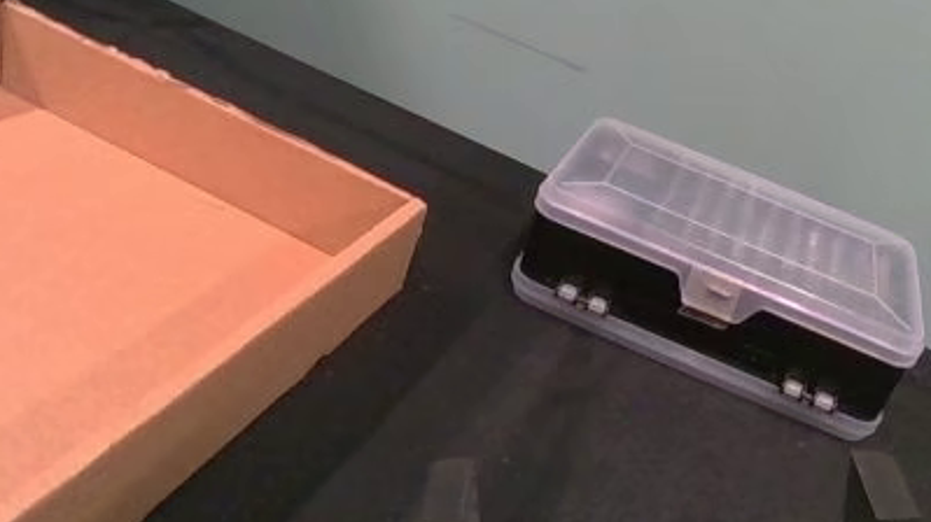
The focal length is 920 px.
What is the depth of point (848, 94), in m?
0.67
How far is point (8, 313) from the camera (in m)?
0.28
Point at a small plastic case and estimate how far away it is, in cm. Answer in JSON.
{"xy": [724, 269], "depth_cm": 34.6}
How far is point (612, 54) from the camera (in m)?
0.72
